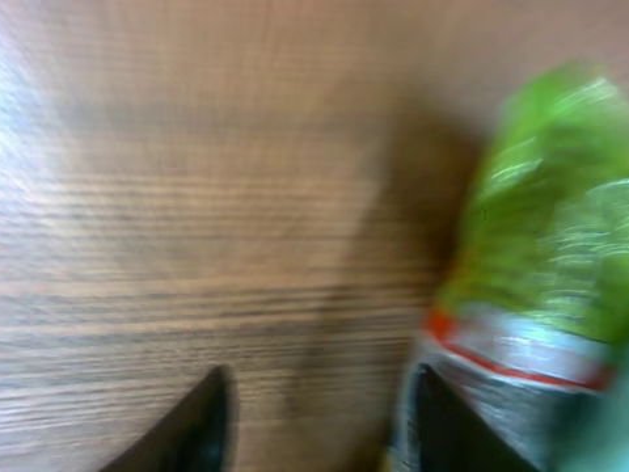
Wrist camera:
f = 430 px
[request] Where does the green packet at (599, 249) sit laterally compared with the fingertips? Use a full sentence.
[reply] Compared with the fingertips, the green packet sits off to the side by 6.2 cm right.
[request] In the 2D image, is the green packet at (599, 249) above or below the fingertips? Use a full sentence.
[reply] The green packet at (599, 249) appears above the fingertips in the 2D image.
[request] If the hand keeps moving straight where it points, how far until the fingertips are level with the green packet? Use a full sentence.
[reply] The green packet lies ahead of the gripper tips, along the gripper axis, by 1.3 cm.
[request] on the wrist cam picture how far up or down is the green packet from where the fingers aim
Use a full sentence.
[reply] The up/down move of the end effector in its own frame that lines it up with the green packet is 2.8 cm up.
